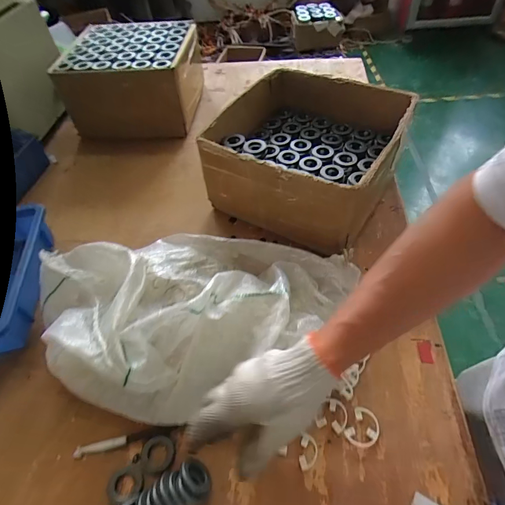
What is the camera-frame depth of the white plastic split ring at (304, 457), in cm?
44.8
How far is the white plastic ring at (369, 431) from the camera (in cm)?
46.1
